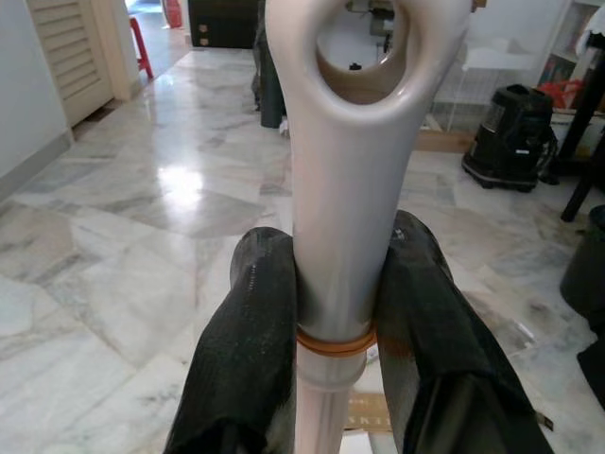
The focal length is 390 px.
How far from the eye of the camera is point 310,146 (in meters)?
0.064

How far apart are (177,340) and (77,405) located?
253 mm

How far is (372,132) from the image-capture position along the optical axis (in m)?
0.061

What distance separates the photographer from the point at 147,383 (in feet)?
2.991

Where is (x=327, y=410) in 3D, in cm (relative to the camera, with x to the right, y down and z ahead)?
(0.7, 5.8, 12.1)

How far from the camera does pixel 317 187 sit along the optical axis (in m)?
0.068

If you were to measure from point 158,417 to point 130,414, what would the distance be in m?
0.062

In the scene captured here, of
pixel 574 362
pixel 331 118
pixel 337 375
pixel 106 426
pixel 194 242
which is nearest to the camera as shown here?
pixel 331 118

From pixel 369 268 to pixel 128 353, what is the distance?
3.461 feet

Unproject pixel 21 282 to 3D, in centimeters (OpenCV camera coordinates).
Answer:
(-85.7, 16.7, 114.9)

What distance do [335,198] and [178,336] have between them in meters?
1.054

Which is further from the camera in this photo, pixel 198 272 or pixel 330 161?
pixel 198 272

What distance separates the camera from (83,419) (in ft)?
2.769

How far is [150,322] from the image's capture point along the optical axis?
1052 millimetres

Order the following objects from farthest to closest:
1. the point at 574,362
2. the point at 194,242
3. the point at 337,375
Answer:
the point at 194,242
the point at 574,362
the point at 337,375

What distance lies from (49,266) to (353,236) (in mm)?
1403

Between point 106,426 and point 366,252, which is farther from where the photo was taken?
point 106,426

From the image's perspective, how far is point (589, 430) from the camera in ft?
2.830

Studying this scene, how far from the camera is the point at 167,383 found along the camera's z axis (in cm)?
91.4

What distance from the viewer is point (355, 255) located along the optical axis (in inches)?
2.98

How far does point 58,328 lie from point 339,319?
1178mm

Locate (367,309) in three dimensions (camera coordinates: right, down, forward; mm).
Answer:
(14, 19, 89)

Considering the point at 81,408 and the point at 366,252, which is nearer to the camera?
the point at 366,252
